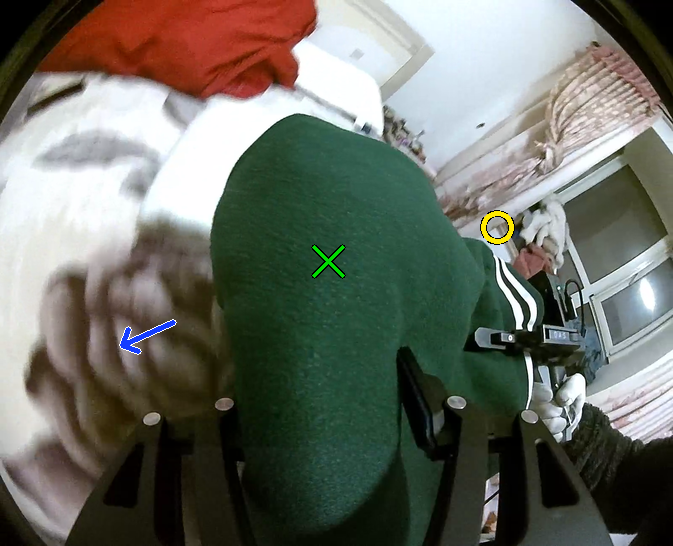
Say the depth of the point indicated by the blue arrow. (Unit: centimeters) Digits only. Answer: 18.3
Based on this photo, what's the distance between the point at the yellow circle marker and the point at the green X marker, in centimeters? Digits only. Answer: 150.9
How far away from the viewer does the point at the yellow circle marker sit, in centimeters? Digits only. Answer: 125.4
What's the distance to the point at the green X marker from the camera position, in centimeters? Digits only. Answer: 8.2
